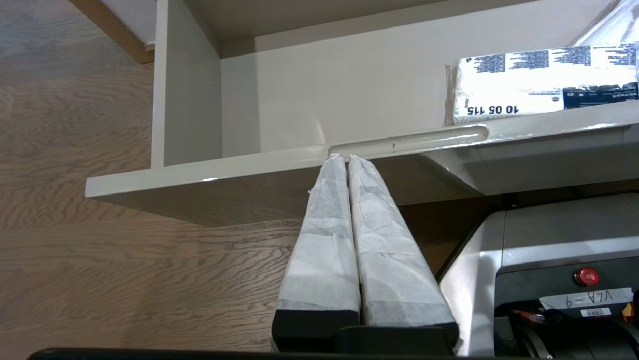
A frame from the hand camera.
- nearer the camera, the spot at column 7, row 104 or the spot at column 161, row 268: The spot at column 161, row 268
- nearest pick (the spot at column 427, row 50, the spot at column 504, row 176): The spot at column 504, row 176
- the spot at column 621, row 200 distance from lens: 22 inches
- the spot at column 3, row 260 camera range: 41 inches
